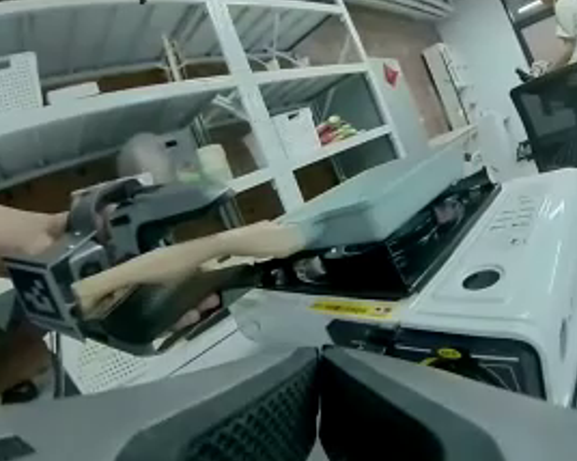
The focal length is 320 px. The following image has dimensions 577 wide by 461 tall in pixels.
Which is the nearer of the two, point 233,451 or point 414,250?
point 233,451

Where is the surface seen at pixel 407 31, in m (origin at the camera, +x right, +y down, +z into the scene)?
(1.634, -2.747, 3.791)

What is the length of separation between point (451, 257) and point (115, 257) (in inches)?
10.15

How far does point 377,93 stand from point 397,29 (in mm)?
2635

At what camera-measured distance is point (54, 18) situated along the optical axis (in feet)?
3.037

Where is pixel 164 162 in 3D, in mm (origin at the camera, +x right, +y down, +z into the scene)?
(-452, -236, 1135)

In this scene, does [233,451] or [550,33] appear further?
[550,33]

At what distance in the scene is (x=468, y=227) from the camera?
25.5cm

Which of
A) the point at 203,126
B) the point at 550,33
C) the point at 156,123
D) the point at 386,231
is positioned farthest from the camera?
the point at 550,33

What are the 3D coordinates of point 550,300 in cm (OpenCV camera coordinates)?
(12.9, 3.9, 13.4)

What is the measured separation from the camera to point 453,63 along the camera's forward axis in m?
3.596

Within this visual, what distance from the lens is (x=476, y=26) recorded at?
3.996 m

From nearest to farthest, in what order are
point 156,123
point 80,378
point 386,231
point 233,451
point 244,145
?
point 233,451 → point 386,231 → point 80,378 → point 156,123 → point 244,145

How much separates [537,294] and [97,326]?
0.282 metres

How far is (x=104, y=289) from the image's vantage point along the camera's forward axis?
0.696 feet

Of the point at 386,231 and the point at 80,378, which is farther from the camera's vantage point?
the point at 80,378

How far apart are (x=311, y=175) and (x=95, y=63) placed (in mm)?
1527

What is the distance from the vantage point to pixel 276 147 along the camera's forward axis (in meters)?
1.360

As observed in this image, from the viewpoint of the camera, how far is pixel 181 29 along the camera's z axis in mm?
1411

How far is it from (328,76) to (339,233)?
5.401 ft

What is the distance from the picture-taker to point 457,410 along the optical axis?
0.233 ft

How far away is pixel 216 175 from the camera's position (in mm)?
1385

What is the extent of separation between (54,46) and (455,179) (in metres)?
1.574
